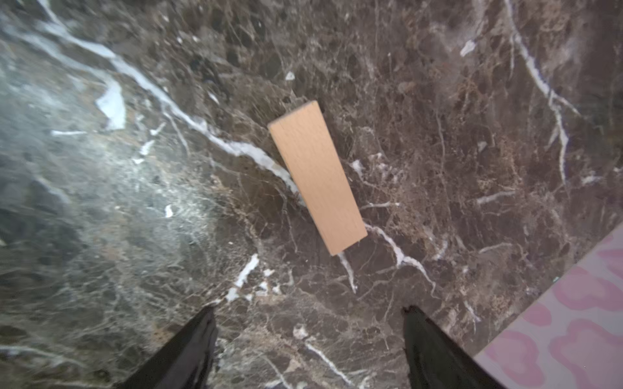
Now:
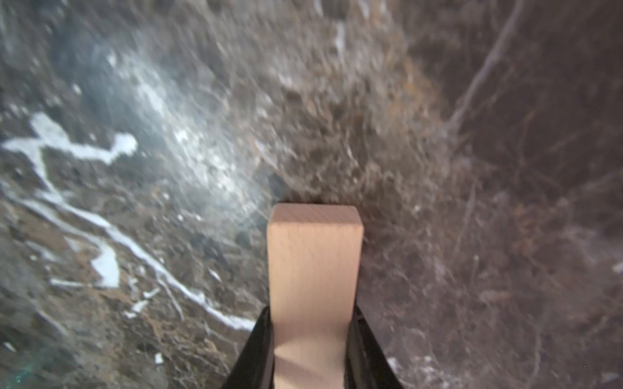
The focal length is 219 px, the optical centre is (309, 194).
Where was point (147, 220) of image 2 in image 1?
[150, 46]
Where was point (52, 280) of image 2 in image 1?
[53, 132]
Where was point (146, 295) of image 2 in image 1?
[153, 132]
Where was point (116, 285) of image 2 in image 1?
[122, 126]
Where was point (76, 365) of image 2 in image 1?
[80, 245]
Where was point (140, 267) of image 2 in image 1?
[146, 100]
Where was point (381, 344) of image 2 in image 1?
[346, 147]
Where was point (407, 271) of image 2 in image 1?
[351, 72]
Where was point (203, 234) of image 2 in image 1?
[200, 55]
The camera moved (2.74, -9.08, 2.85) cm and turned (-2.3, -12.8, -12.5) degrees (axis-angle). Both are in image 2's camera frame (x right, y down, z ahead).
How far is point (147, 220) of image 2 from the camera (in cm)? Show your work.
In image 1: (150, 46)
Lens distortion: small, but non-square pixels can throw off triangulation
Estimated depth ≈ 8.3 cm
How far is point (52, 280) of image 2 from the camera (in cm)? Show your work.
In image 1: (53, 132)
Lens distortion: small
With the camera's turn undone = (53, 132) rotated by (2.3, 12.8, 12.5) degrees = (159, 95)
Shift in y = 95 - 280 = -185 px
Pixels from centre = 95 - 194 = -99 px
Depth = (focal length · move down - pixels from centre · move ahead) / shift = (219 · (-9.08) - (-99) · 2.85) / (-185) = (-1988.52 - (-282.15)) / (-185) = -1706.37 / (-185) = 9.2 cm
